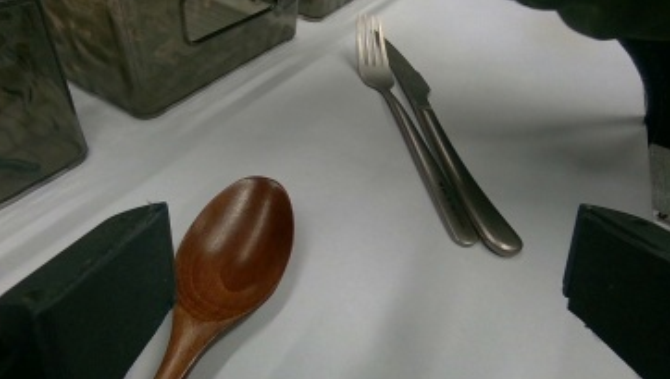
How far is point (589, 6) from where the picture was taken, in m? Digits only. 0.194
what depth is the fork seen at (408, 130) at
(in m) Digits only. 0.242
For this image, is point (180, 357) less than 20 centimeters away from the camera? yep
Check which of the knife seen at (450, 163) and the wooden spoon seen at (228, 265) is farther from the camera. knife
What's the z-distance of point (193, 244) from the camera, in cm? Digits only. 15.0
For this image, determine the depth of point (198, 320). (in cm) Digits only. 13.5
